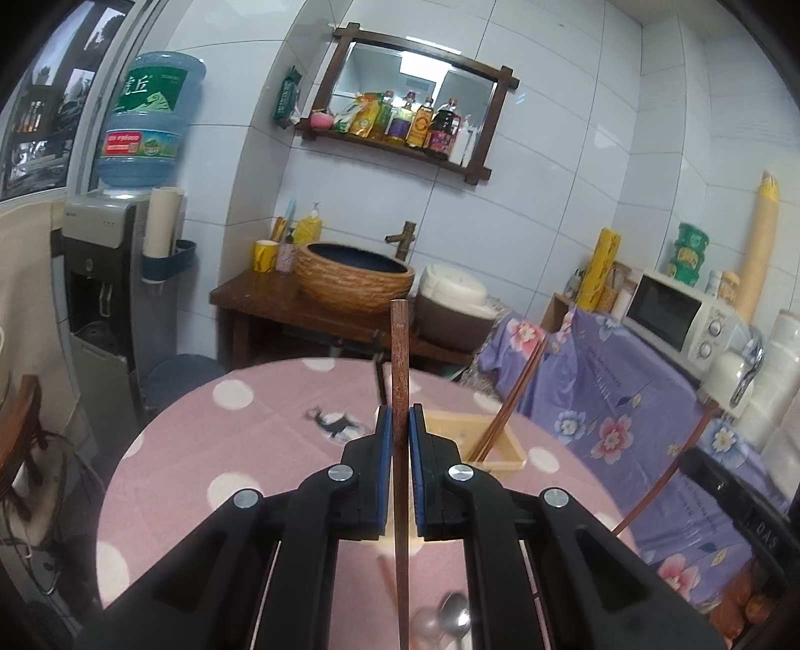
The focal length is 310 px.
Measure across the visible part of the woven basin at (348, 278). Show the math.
Actual span ≈ 34.5 cm
Opposite edges: (294, 268), (408, 291)
Span in the image = √((408 - 294)² + (291 - 268)²) = 116 px
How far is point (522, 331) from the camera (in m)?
0.889
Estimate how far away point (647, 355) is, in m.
0.730
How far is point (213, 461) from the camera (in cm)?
31.3
